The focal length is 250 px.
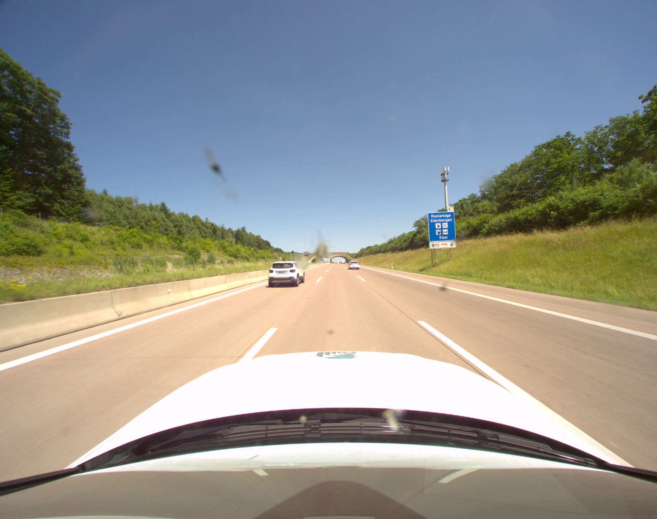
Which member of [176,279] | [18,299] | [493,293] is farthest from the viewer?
[493,293]

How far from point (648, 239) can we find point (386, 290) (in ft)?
41.9

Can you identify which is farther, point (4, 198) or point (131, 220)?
point (131, 220)

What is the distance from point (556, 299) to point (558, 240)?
11.8 meters

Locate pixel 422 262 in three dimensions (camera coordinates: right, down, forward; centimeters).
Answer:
(1389, 67, 3825)

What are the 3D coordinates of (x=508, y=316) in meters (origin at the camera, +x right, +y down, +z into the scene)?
(4.53, 1.50, 6.34)

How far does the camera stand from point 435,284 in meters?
14.4

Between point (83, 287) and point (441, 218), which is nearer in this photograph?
point (83, 287)

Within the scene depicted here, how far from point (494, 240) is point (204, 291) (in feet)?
92.8

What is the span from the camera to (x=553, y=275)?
13.8m

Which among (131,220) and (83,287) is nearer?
(83,287)

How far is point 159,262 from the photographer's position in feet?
144

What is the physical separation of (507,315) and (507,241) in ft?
74.5

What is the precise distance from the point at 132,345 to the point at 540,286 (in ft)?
52.9

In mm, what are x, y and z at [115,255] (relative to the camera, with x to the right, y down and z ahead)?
(-35463, -474, 40132)

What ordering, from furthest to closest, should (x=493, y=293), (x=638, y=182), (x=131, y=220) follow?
1. (x=131, y=220)
2. (x=638, y=182)
3. (x=493, y=293)

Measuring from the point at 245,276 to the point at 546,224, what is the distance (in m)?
27.9

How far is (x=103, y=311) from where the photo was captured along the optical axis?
6495mm

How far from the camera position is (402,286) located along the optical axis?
13640 millimetres

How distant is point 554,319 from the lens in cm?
598

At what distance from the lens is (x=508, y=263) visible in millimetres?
19385

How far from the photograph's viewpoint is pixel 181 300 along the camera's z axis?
9548 mm

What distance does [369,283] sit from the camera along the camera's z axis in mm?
16150
